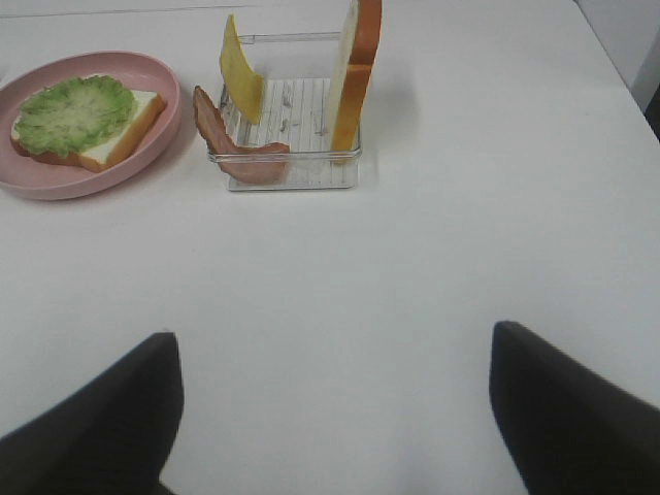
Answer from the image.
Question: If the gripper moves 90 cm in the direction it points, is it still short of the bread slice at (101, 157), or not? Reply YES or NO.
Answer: NO

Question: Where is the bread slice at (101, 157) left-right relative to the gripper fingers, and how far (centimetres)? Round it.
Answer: 20 to the left

